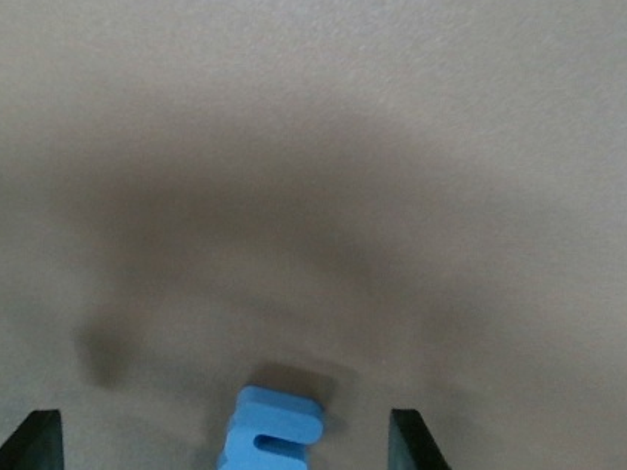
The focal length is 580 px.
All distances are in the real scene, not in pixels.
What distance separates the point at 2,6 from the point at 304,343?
10.9cm

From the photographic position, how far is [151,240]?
0.14 metres

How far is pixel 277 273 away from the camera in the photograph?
14.6 cm

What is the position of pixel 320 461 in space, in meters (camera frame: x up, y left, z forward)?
(-0.064, -0.002, 0.165)

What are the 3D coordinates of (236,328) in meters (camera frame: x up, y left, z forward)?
(-0.024, 0.020, 0.150)

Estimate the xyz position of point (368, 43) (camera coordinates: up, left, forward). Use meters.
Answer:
(0.044, -0.012, 0.131)

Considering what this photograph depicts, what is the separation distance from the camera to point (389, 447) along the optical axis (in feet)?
0.50

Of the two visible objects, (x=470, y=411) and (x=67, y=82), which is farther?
(x=470, y=411)

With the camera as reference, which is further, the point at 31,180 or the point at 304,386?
the point at 304,386

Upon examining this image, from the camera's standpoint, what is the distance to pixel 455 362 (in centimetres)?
15.9

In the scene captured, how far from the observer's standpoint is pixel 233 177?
0.452 ft

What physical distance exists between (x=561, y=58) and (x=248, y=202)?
0.265 ft

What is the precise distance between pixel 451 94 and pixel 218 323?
8.1 cm

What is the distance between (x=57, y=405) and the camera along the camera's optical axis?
0.15m

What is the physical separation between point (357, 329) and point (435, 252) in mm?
28

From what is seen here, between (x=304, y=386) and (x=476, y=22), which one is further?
(x=304, y=386)

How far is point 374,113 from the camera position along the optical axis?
0.14 metres

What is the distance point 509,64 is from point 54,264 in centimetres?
12.1

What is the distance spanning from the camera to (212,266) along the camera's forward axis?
144 mm

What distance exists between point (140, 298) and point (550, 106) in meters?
0.11

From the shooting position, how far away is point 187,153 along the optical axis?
0.443 ft
